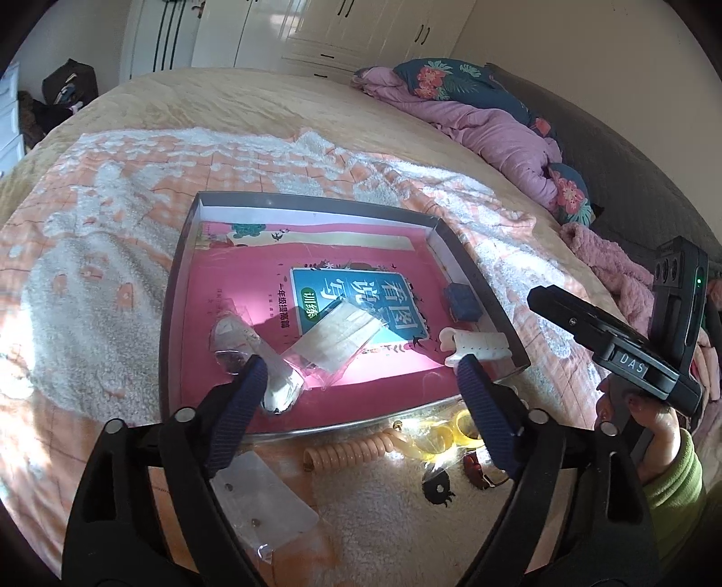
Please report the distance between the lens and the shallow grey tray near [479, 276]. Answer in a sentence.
From the lens, the shallow grey tray near [479, 276] is about 30.7cm away.
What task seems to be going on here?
Small items seem to be getting sorted into or out of a shallow box on a bed, using hand-held grippers.
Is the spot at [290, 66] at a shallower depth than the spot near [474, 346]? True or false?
False
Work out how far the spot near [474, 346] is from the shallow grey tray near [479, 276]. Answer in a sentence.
Going straight from the spot near [474, 346] to the shallow grey tray near [479, 276] covers 11.5cm.
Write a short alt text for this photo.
Gripper jaws in front of a shallow pink-lined box of small items on a bed, with a second black gripper held at the right.
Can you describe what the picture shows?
On a bed covered with an orange and white blanket, a shallow box holds a pink book or sheet with Chinese writing, clear plastic packets, a white clip and a small blue object, while a coiled cord and other small items lie in front of it near the gripper's jaws, and a hand in a green sleeve holds another black gripper.
